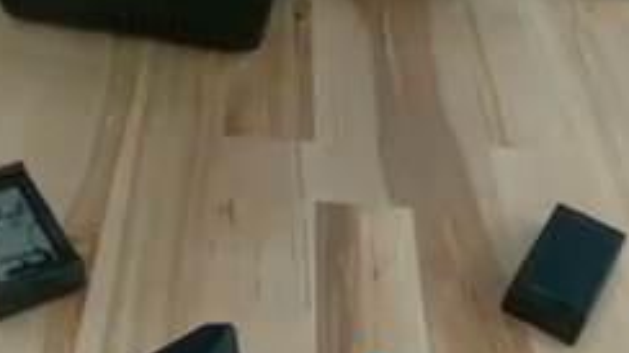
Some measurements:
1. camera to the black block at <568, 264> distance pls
approximately 35.9 centimetres
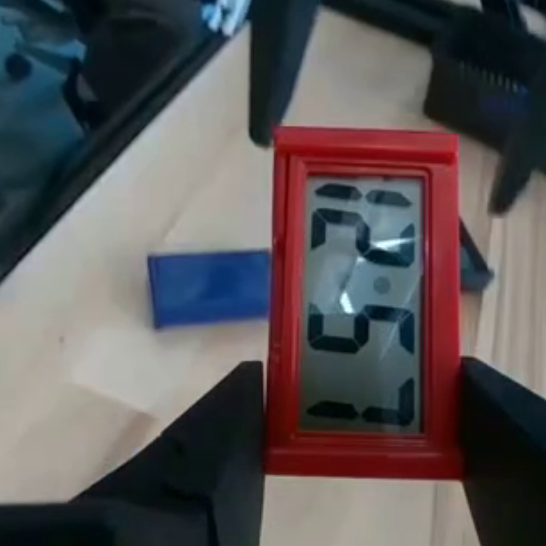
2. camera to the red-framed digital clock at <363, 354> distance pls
approximately 10.3 centimetres
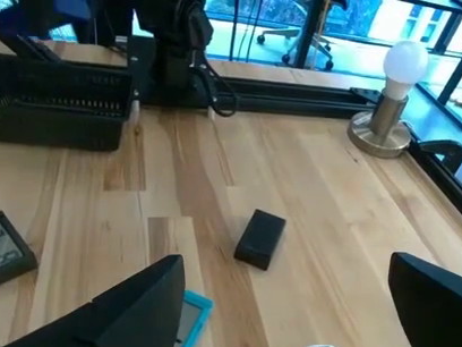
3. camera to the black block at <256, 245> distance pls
approximately 35.3 centimetres
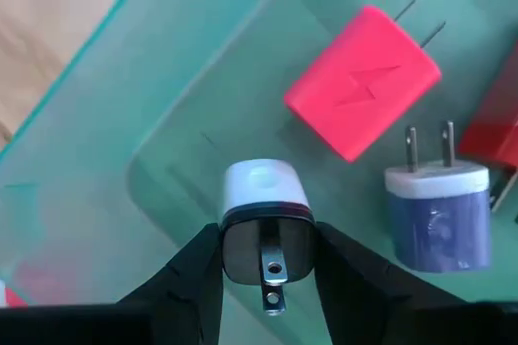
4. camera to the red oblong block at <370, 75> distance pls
approximately 9.5 centimetres
